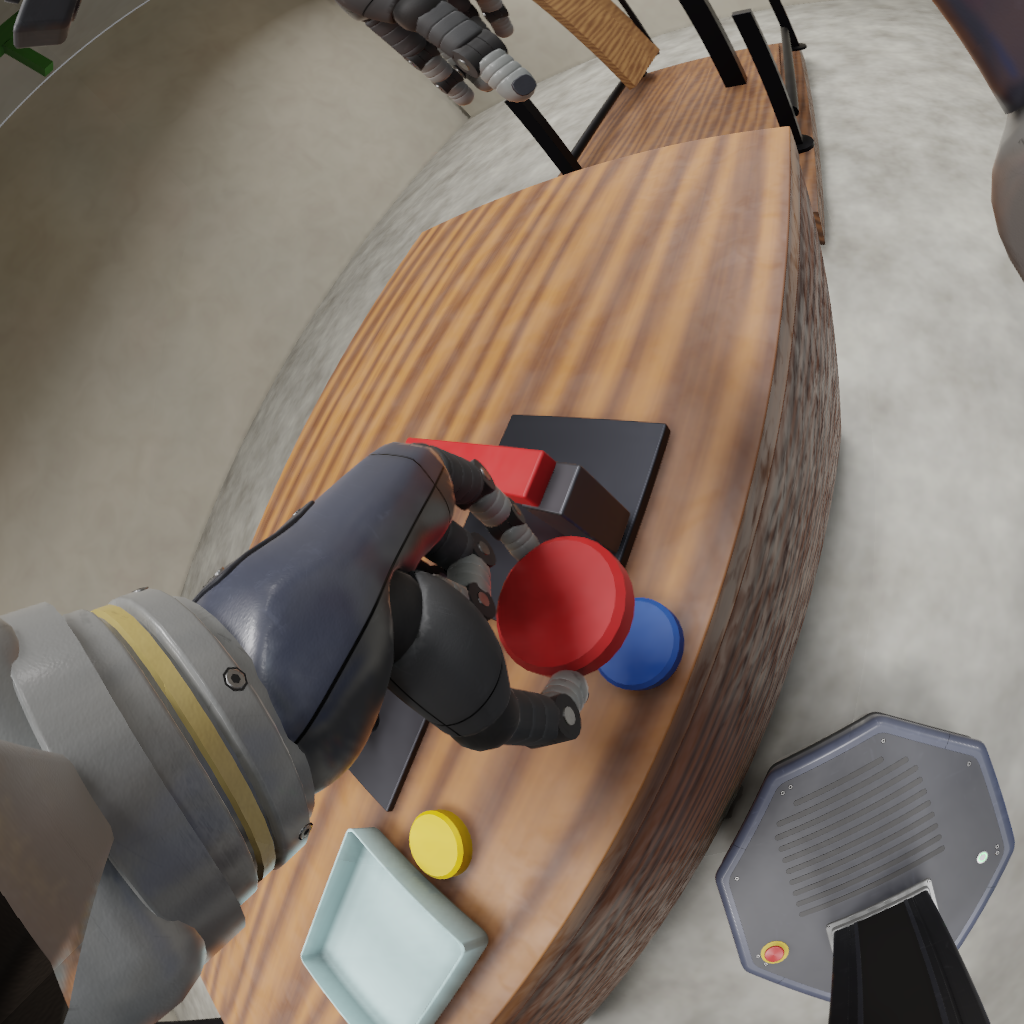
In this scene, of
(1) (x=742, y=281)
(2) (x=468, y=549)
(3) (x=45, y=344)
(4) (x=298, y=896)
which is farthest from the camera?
(3) (x=45, y=344)

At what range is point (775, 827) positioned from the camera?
1.720 ft

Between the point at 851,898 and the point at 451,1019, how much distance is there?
61.8 centimetres

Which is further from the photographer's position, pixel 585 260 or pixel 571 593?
pixel 585 260

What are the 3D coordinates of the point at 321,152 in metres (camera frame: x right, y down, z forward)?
(-2.139, -4.036, 3.773)

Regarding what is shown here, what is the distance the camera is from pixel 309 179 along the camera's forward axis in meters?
3.80

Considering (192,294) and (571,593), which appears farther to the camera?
(192,294)

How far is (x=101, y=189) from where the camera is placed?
2283 millimetres

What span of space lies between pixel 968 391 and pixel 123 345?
17.380 feet

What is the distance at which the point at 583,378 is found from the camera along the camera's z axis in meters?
0.41

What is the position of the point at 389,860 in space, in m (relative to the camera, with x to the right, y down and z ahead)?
(-0.102, 0.290, 0.299)

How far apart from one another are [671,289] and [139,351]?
4640 millimetres

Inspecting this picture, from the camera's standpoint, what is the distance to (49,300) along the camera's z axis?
7.473 feet

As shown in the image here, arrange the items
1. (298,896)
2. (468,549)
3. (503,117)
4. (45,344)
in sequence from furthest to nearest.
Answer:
(503,117) > (45,344) > (298,896) > (468,549)

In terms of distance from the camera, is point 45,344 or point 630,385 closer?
point 630,385

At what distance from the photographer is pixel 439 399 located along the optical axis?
54.2 centimetres

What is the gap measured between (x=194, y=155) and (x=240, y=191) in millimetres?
696

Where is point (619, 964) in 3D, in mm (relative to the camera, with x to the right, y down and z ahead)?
(189, 794, 517)

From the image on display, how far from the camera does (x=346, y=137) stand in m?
3.91

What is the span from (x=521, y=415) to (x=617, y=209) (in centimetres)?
32.8

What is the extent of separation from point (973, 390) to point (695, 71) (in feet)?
8.46

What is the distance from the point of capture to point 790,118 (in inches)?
39.68

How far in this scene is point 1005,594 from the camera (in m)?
0.55
